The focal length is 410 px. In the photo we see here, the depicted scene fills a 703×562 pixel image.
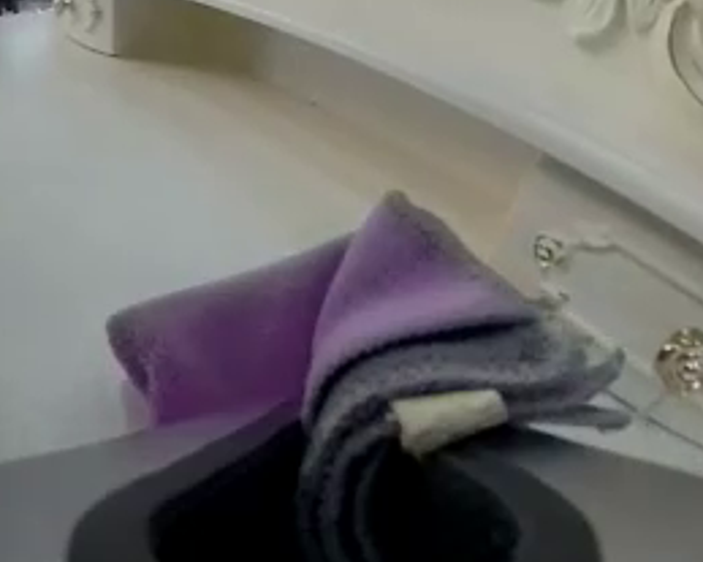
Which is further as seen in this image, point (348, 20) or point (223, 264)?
point (348, 20)

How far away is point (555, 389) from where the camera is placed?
7.9cm

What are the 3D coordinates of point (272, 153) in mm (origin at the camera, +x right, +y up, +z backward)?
(-52, 82, -254)

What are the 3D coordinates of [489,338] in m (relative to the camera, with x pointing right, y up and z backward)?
(0.029, -0.013, -0.086)

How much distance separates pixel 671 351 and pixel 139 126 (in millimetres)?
314

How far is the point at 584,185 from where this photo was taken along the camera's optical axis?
134mm

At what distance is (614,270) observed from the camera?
0.138m

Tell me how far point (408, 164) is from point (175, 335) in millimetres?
210

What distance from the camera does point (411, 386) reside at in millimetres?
83

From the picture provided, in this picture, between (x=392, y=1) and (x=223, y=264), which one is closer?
(x=223, y=264)

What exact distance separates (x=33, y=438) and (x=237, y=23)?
391 mm

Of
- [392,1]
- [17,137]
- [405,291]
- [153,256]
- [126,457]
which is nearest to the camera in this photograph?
[126,457]

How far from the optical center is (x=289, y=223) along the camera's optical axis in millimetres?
206

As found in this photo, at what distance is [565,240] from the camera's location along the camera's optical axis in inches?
5.83

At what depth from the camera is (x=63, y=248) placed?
15.9cm

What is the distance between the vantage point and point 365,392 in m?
0.085

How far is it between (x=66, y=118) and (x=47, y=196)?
0.096 meters

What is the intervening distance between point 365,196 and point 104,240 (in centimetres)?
14.3

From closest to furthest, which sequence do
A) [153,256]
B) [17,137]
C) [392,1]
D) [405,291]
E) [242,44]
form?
[405,291] → [153,256] → [17,137] → [392,1] → [242,44]

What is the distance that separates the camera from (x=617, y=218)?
130 millimetres

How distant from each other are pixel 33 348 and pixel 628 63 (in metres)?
0.312

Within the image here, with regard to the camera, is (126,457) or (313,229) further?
(313,229)

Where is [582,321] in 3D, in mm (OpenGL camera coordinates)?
(92, -19, -155)
